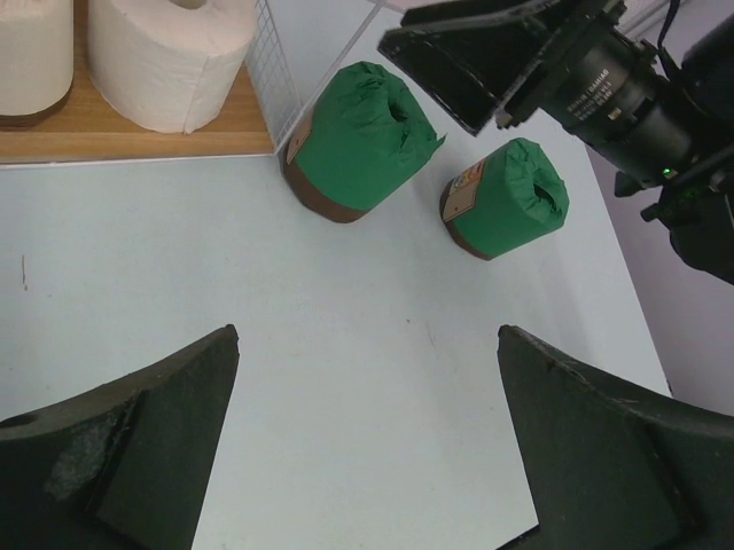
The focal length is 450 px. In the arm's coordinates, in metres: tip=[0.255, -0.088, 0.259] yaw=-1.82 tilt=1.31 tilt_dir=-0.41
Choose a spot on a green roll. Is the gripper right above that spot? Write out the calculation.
Green roll: pixel (521, 199)
Spot straight below the gripper: (199, 404)
Offset right in the image ≈ 0.282 m
Offset up in the image ≈ 0.217 m
Image right, in the arm's axes = (cos(yaw), sin(yaw)) = (cos(-1.82), sin(-1.82)) = (-0.247, -0.969)
Image up, in the arm's axes = (-sin(yaw), cos(yaw)) = (0.969, -0.247)
Move = offset right × image right + offset up × image up = 0.282 × (-0.247, -0.969) + 0.217 × (0.969, -0.247) = (0.141, -0.327) m
Target = tip + move = (0.255, -0.088) + (0.141, -0.327) = (0.396, -0.415) m
Distance to move = √(0.141² + (-0.327)²) = 0.356 m
Lined up (within 0.02 m)? 0.356 ≥ 0.02, so no
